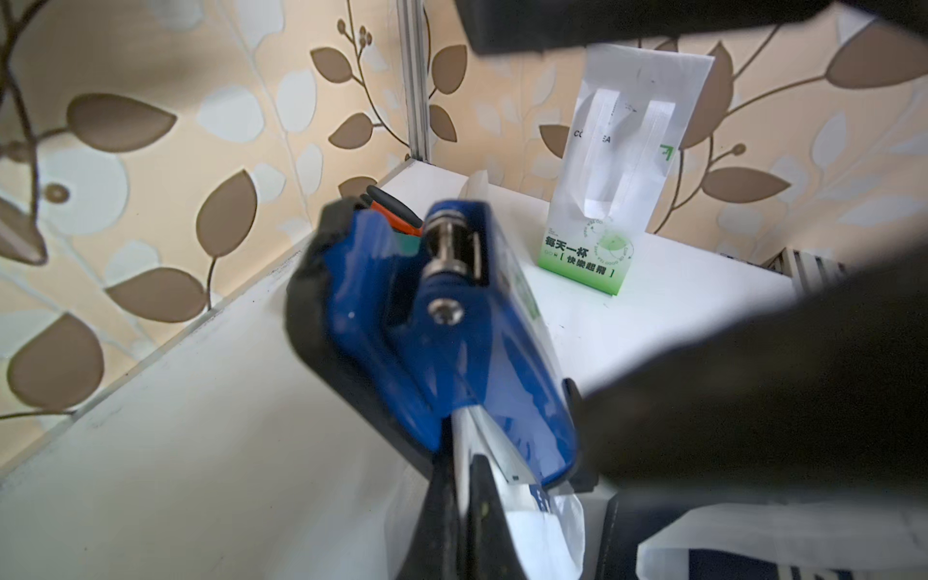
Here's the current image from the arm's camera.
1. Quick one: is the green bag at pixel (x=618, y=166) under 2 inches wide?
No
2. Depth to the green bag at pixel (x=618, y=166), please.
Approximately 37.3 centimeters.
